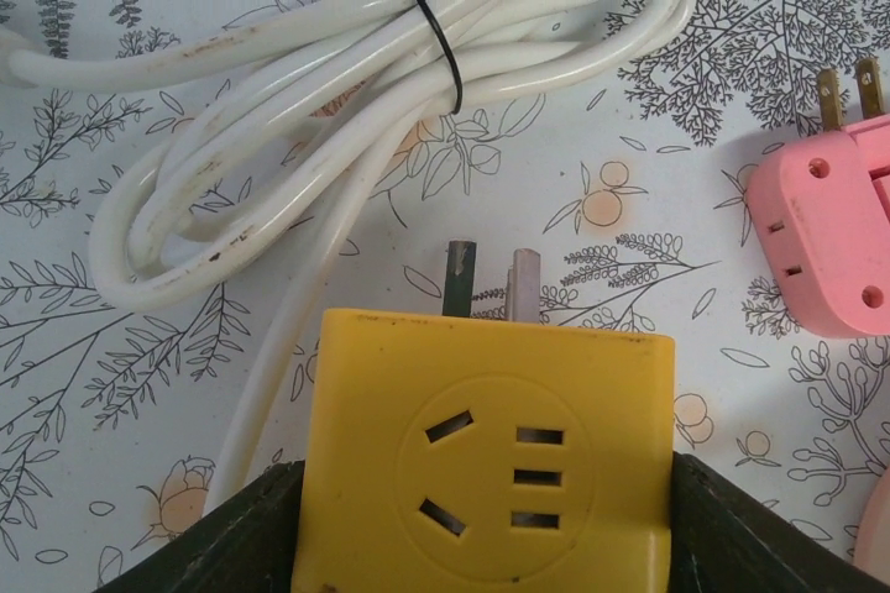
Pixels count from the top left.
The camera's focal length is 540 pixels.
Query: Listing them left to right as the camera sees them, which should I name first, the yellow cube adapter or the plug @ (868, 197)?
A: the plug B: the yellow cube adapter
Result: B
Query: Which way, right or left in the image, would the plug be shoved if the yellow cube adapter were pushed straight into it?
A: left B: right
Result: B
